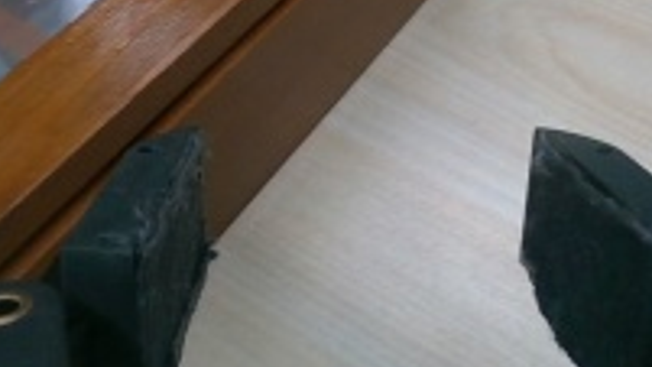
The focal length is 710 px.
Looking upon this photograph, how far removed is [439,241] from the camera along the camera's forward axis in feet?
0.577

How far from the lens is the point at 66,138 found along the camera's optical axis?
4.50 inches

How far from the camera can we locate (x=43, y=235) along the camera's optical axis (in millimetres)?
117

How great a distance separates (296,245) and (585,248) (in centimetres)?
9.9

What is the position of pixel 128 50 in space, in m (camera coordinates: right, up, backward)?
(-0.036, 0.024, -0.125)

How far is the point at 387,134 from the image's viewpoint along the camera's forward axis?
0.632 ft

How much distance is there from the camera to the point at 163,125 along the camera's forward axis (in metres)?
0.130

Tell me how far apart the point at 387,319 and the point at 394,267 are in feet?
0.043

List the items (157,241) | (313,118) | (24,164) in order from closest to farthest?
(157,241), (24,164), (313,118)

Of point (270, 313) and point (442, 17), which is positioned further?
point (442, 17)

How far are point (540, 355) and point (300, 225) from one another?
6.3 cm

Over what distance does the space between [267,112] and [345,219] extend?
1.40 inches

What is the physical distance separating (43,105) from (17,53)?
27 mm

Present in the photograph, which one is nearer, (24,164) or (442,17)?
(24,164)

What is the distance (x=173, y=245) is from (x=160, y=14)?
0.205 ft

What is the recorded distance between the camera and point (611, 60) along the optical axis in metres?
0.207

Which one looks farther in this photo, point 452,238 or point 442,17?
point 442,17

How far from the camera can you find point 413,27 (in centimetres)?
21.4

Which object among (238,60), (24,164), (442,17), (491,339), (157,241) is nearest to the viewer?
(157,241)

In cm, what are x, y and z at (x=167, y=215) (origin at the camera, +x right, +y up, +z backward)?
(-1.8, -0.4, -8.0)

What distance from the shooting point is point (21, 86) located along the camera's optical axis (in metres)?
0.120

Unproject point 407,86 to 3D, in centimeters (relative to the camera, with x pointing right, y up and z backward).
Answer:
(2.3, 2.8, -20.2)

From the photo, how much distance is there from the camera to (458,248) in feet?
0.573
